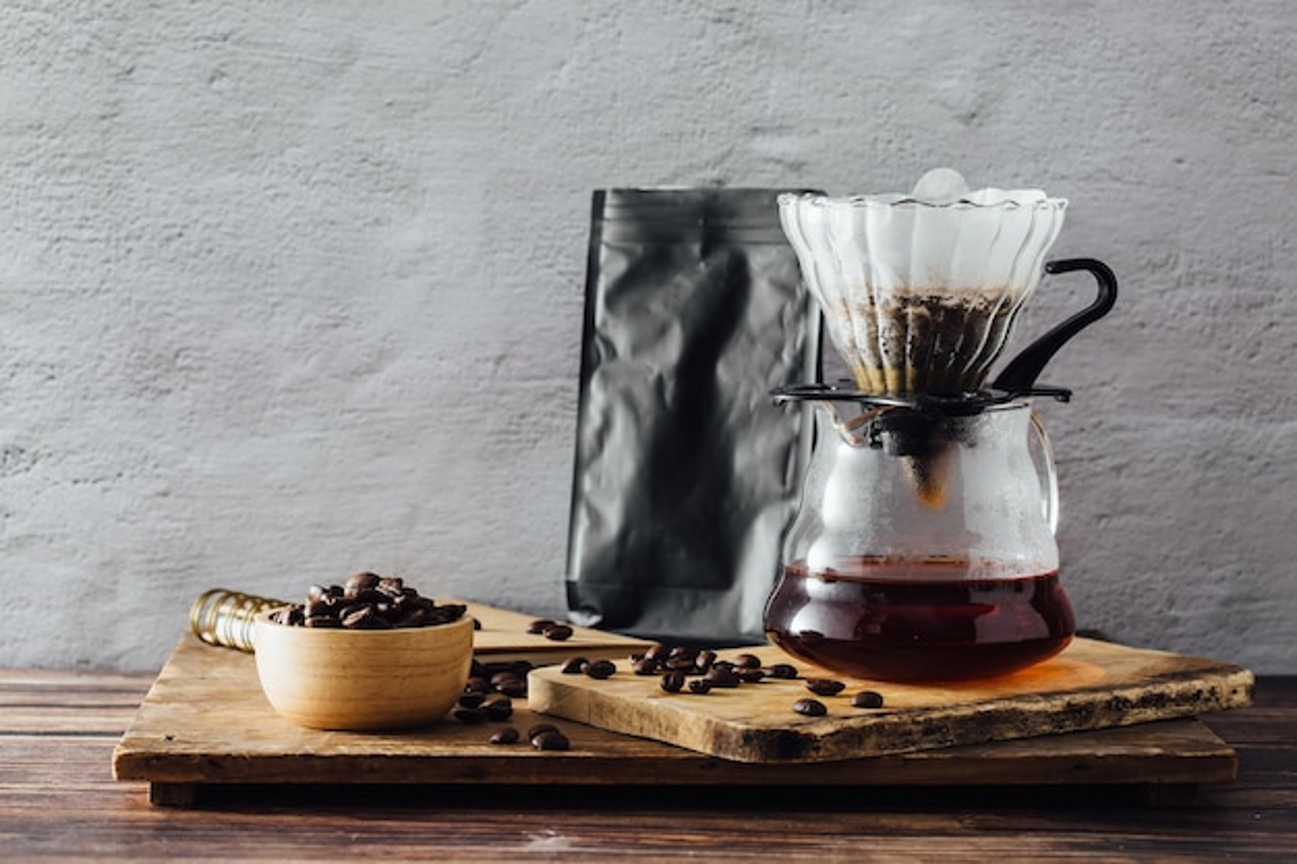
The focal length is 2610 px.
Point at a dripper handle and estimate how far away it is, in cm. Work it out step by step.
Location: (1063, 330)
Edge pixels: (1007, 390), (1107, 266)
Size in pixels = √((1107 - 1007)² + (390 - 266)²) = 159 px
Real size ≈ 6.4 cm
Depth = focal length × real size / size in pixels = 2610 × 6.4 / 159 = 105.1 cm
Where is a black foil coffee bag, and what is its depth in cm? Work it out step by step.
Location: (688, 413)
Edge pixels: (672, 637), (705, 189)
Size in pixels = √((705 - 672)² + (637 - 189)²) = 449 px
Real size ≈ 21.0 cm
Depth = focal length × real size / size in pixels = 2610 × 21.0 / 449 = 122.1 cm
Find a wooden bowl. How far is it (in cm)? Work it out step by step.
Location: (363, 674)
Edge pixels: (257, 672), (467, 674)
Size in pixels = √((467 - 257)² + (674 - 672)²) = 210 px
Real size ≈ 7.9 cm
Depth = focal length × real size / size in pixels = 2610 × 7.9 / 210 = 98.2 cm
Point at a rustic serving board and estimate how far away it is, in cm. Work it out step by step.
Location: (278, 751)
Edge pixels: (121, 742), (1231, 775)
Size in pixels = √((1231 - 121)² + (775 - 742)²) = 1110 px
Real size ≈ 40.9 cm
Depth = focal length × real size / size in pixels = 2610 × 40.9 / 1110 = 96.2 cm
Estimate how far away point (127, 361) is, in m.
1.27
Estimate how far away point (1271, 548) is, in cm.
127.9
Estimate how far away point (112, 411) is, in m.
1.27
